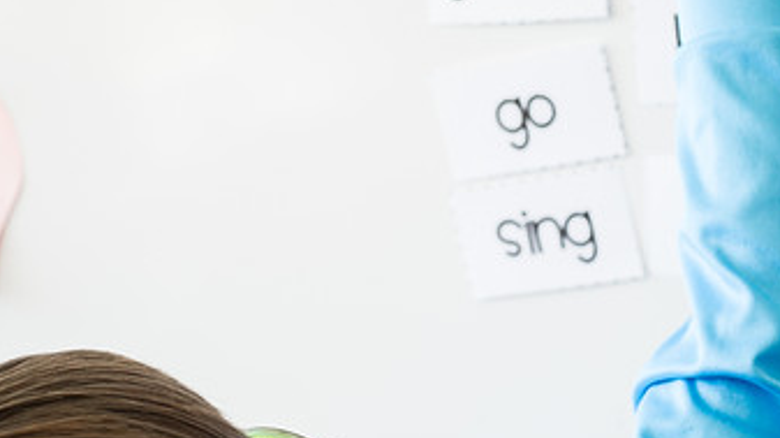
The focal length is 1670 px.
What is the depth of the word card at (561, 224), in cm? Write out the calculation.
Edges: (460, 245), (636, 219)
Real span ≈ 8.2 cm
Apparent span = √((636 − 460)² + (245 − 219)²) = 178 px
Distance from the camera = focal length × real span / apparent span = 1670 × 8.2 / 178 = 76.9 cm
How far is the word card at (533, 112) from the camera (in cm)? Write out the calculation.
Edges: (442, 128), (617, 99)
Real span ≈ 8.1 cm
Apparent span = √((617 − 442)² + (128 − 99)²) = 177 px
Distance from the camera = focal length × real span / apparent span = 1670 × 8.1 / 177 = 76.4 cm
